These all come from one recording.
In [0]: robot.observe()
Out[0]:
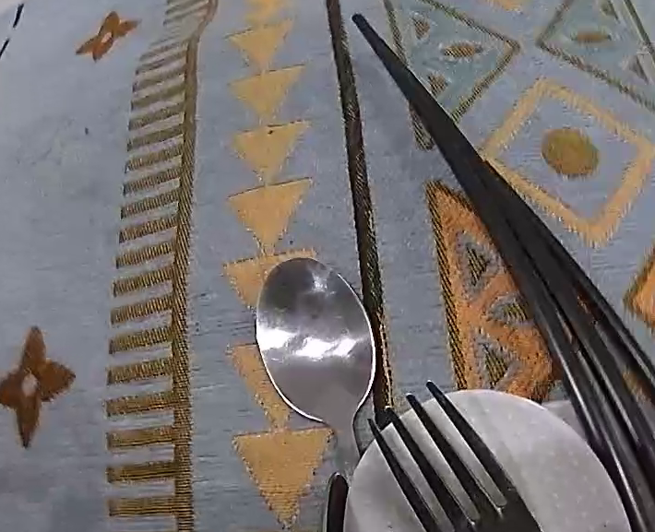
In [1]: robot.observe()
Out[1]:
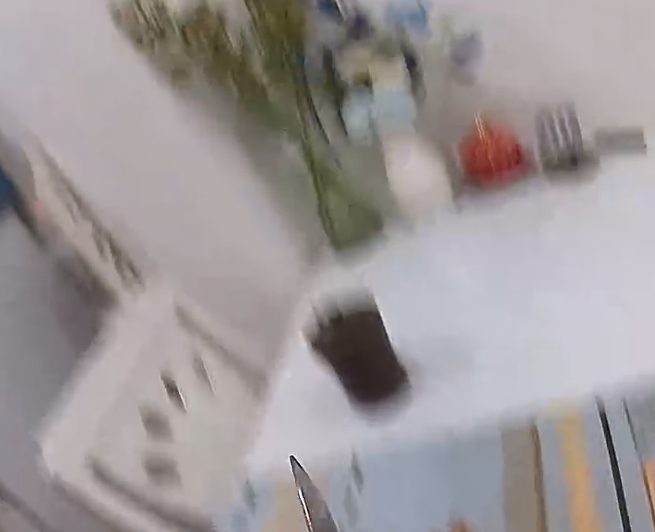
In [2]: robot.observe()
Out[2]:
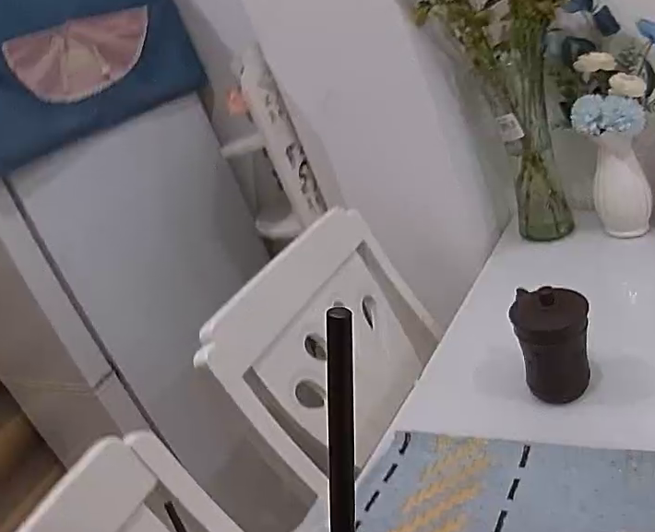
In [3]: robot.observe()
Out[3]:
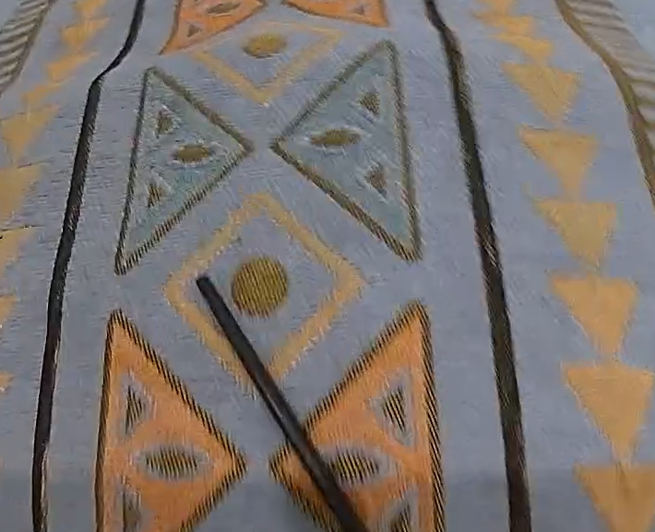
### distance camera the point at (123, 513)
13.2 cm

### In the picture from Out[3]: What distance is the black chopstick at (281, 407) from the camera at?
14.1 cm

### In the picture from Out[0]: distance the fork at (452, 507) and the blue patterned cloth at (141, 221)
14.4 cm

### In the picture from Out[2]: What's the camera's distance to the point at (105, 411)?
95.2 cm

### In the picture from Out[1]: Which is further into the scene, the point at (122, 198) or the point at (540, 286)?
The point at (122, 198)

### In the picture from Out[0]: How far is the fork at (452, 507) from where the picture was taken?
11.8 cm

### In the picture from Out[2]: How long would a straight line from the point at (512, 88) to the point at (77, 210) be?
73.0 cm

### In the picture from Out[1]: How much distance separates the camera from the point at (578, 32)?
78.0 cm

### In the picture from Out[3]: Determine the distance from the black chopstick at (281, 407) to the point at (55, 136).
13.7 cm

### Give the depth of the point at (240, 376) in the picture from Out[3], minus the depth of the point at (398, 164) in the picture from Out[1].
-70.4 cm

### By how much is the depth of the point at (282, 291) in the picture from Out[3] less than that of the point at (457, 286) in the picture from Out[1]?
53.6 cm

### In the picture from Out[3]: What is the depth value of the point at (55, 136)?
19.5 cm

